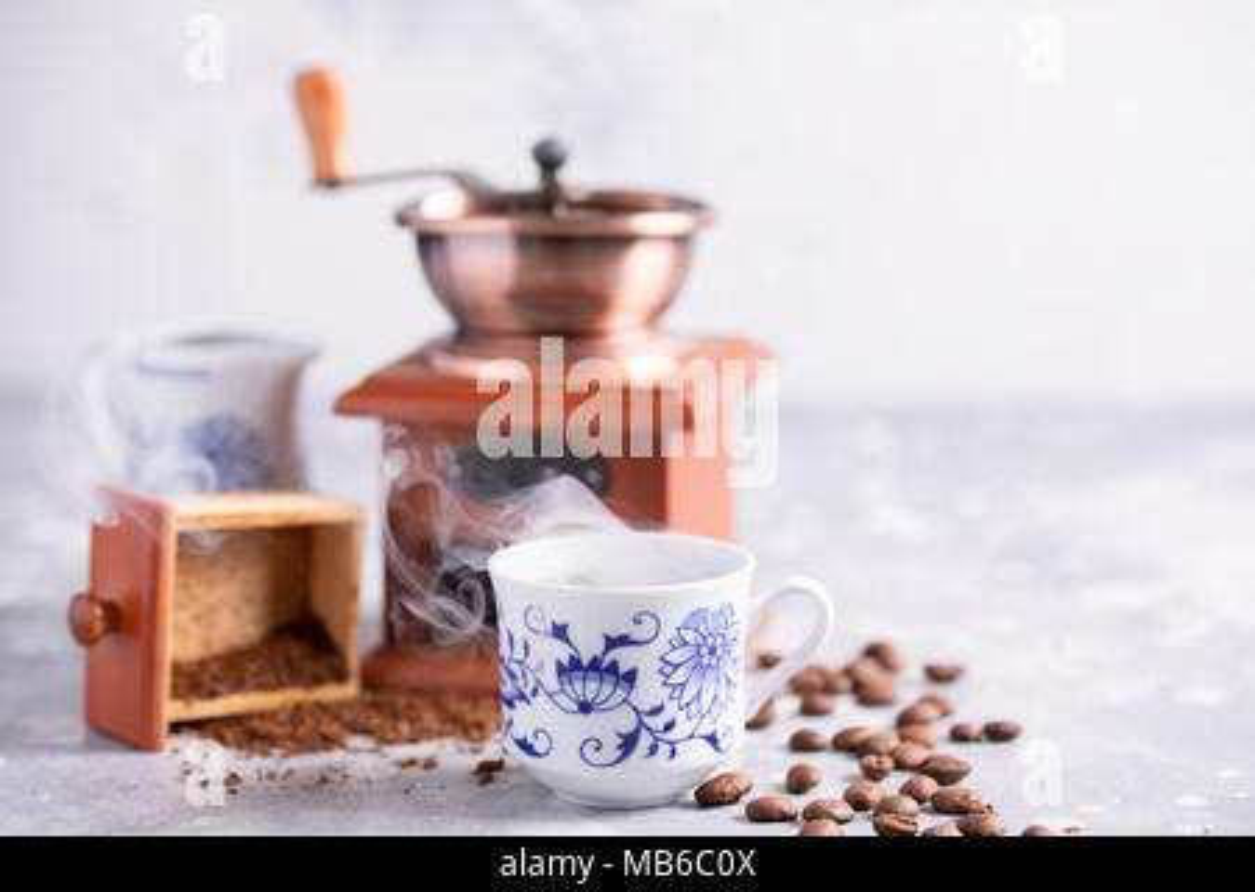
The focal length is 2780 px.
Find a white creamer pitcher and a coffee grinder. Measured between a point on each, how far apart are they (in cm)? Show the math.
White creamer pitcher: at (199, 411), depth ≈ 89.0 cm
Coffee grinder: at (503, 344), depth ≈ 86.8 cm
Offset in the image plane ≈ 10.0 cm
Depth offset = 89.0 - 86.8 = 2.2 cm
Total distance = √(offset in the image plane² + depth offset²) = √(10.0² + 2.2²) = 10.2 cm
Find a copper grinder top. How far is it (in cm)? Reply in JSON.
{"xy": [553, 255], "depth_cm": 85.0}
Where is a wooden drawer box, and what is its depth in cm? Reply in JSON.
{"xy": [213, 606], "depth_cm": 82.8}
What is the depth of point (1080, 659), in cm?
88.4
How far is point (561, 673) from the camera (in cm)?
72.6
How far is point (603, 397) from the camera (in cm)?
82.9
